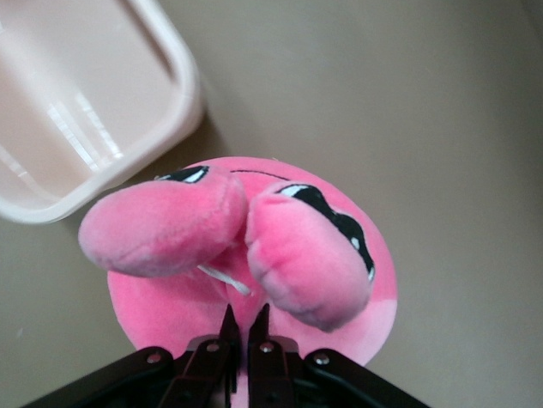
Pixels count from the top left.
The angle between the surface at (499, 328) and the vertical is 90°.
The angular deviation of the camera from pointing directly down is 8°.
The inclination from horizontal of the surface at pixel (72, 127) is 4°.
